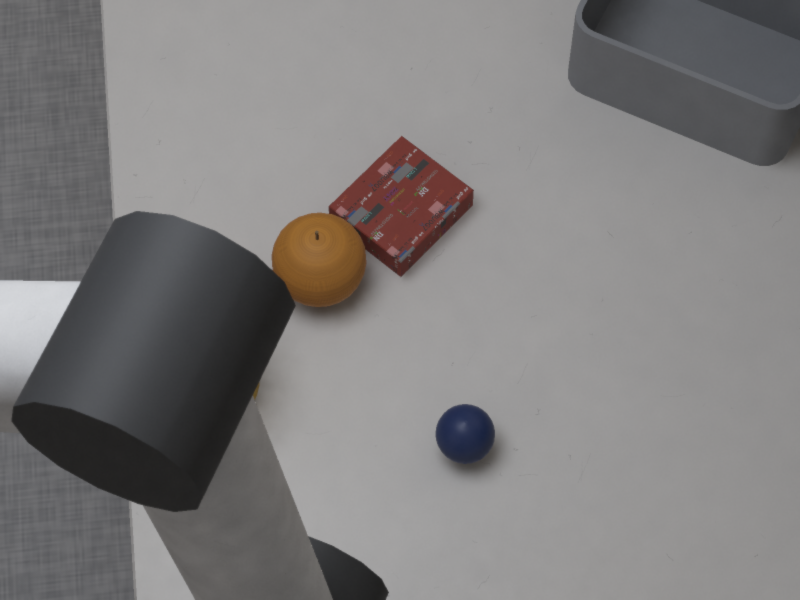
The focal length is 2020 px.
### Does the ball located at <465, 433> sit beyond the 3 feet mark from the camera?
Yes.

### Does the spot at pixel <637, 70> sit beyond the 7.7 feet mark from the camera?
No.

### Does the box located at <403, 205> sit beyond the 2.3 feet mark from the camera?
Yes.

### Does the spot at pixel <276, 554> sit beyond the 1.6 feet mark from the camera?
Yes.

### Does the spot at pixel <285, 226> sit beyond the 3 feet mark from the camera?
Yes.

